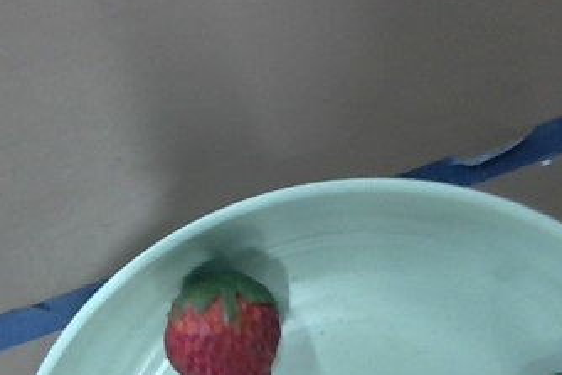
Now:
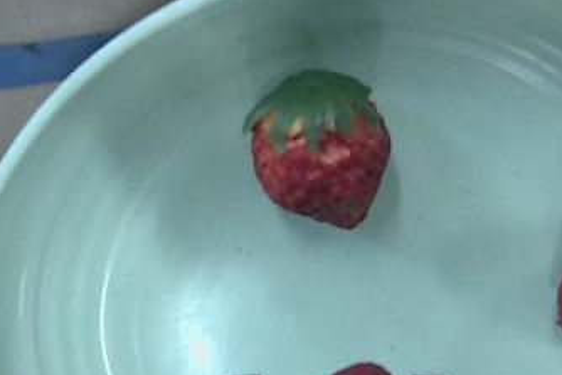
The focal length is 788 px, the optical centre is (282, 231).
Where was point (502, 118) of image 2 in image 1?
[431, 287]
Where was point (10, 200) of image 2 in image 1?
out of view
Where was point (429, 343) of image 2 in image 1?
out of view
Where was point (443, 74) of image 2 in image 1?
[369, 263]
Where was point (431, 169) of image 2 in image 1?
[383, 339]
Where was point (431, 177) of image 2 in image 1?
[385, 346]
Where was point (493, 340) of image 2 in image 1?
out of view
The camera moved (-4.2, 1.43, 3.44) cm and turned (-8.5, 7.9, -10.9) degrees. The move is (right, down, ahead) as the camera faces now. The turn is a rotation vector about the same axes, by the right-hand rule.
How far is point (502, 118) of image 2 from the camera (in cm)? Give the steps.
Match in image 1: (431, 287)
Lens distortion: small
Corrected for the turn = (431, 287) rotated by (8.5, -7.9, 10.9) degrees = (319, 187)
Shift in x = 319 - 502 = -183 px
Pixels from centre = 319 - 282 = 37 px
Depth = (focal length * move right - pixels from centre * move ahead) / shift = (788 * (-4.2) - 37 * 3.44) / (-183) = (-3309.6 - 127.28) / (-183) = -3436.88 / (-183) = 18.8 cm
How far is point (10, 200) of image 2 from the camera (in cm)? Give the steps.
Match in image 1: out of view, so can't triangulate
Estimated depth ~ 17.2 cm
